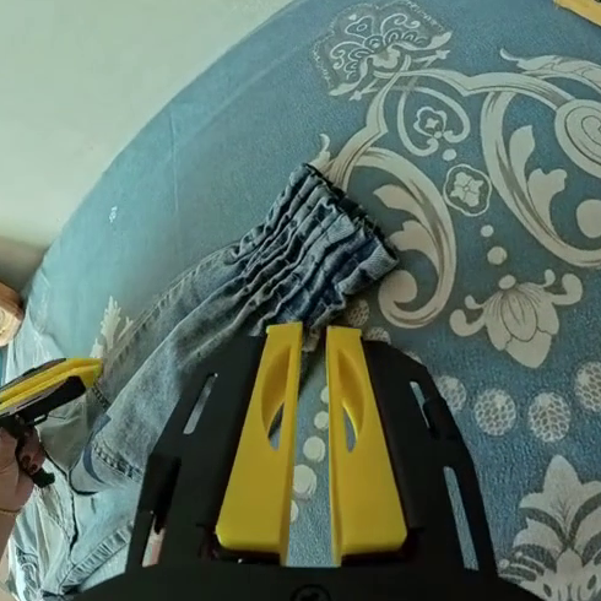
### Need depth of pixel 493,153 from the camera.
16.5 cm

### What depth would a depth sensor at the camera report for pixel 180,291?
28.8 cm

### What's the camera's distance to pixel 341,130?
23.2 cm

